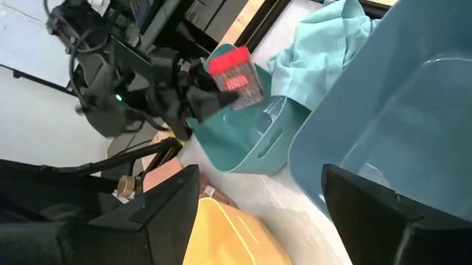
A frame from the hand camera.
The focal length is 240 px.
The lateral move that lines the hand up with the tin at (236, 73) is 0.02 metres left.
